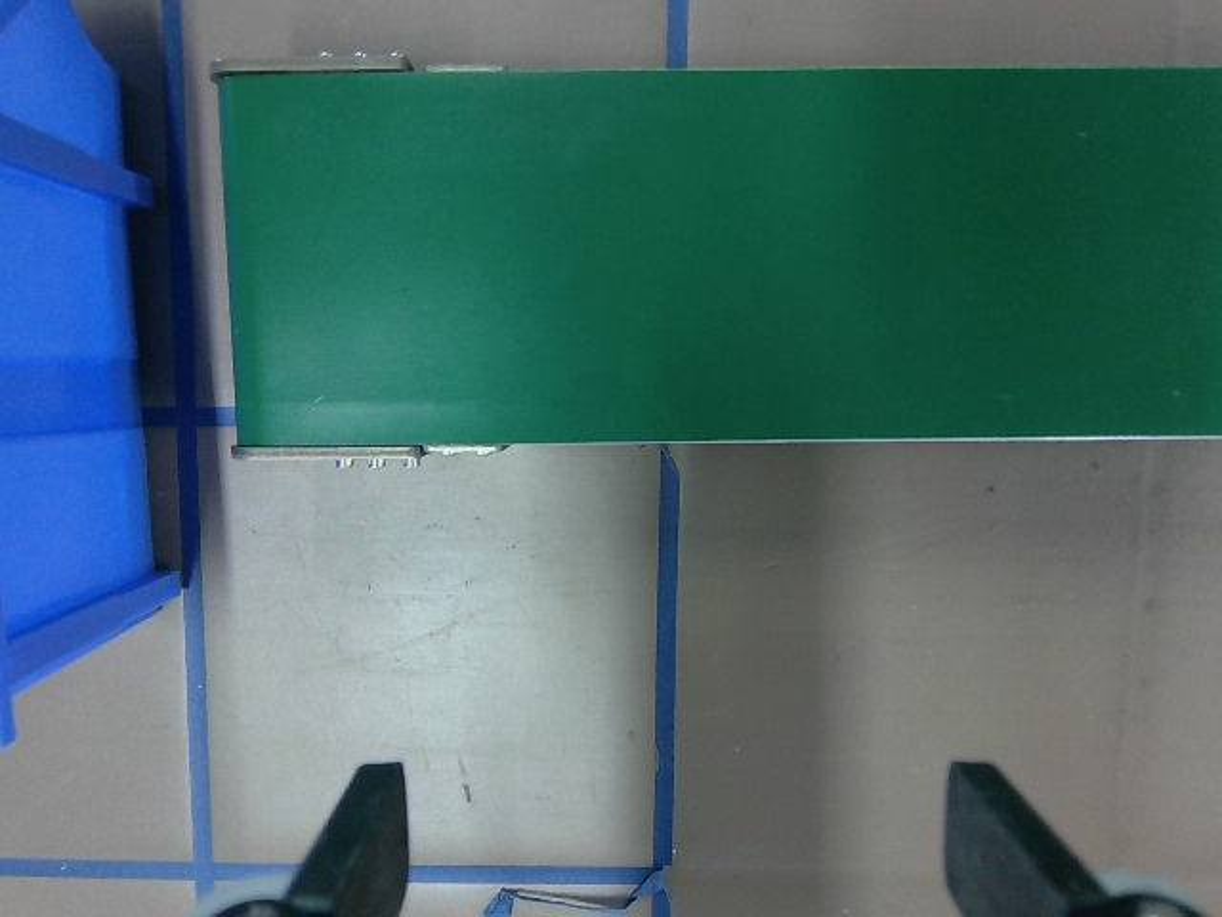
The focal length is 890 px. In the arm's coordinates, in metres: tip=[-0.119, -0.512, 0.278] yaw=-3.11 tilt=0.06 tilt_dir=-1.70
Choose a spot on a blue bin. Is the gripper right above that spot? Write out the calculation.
Blue bin: at (79, 577)
Where the gripper would land: (640, 543)
Offset right in the image ~ -0.242 m
Offset up in the image ~ 0.001 m
Image right, in the arm's axes = (cos(yaw), sin(yaw)) = (cos(-3.11), sin(-3.11)) = (-1.000, -0.032)
Image up, in the arm's axes = (-sin(yaw), cos(yaw)) = (0.032, -1.000)
Move = offset right * image right + offset up * image up = -0.242 * (-1.000, -0.032) + 0.001 * (0.032, -1.000) = (0.242, 0.007) m
Target = tip + move = (-0.119, -0.512) + (0.242, 0.007) = (0.123, -0.505) m
Length of the move = sqrt(0.242**2 + 0.007**2) = 0.242 m
Lined up (within 0.02 m)? 0.242 >= 0.02, so no
